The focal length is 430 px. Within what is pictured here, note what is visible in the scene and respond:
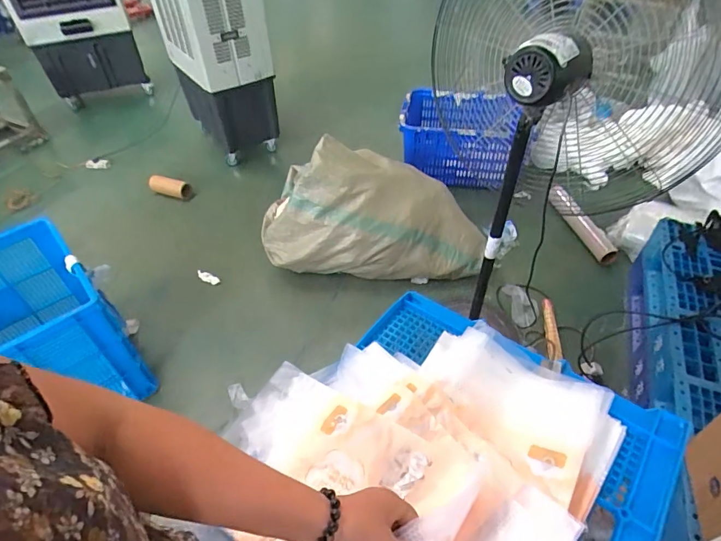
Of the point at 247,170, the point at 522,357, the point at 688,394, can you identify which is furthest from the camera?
the point at 247,170

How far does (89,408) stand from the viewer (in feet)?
1.109

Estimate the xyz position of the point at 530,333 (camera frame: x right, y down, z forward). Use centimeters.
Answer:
(64.8, 23.8, 165.5)

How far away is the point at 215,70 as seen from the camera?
217.5cm

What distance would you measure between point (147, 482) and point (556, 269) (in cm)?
199.1

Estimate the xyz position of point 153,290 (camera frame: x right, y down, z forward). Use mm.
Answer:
(-877, 87, 1843)

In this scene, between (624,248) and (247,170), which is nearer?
(624,248)

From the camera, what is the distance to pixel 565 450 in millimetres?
585

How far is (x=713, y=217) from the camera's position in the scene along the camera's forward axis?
5.082 feet

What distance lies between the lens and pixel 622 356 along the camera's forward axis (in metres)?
1.503

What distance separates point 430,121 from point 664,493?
7.528 feet

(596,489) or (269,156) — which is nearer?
(596,489)

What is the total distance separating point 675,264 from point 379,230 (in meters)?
1.045

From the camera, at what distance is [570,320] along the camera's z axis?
6.593 ft

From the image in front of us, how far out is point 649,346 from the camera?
4.544ft

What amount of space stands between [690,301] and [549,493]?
1205mm

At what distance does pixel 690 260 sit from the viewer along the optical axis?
1.533 metres

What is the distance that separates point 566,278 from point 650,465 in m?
1.510

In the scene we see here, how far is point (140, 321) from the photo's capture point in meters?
1.793

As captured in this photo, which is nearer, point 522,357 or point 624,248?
point 522,357

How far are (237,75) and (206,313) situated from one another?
1.228 metres

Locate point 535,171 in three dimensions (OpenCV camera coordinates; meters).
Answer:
(0.932, -0.526, 2.320)

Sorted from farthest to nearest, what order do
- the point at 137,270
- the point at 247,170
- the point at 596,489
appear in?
the point at 247,170
the point at 137,270
the point at 596,489
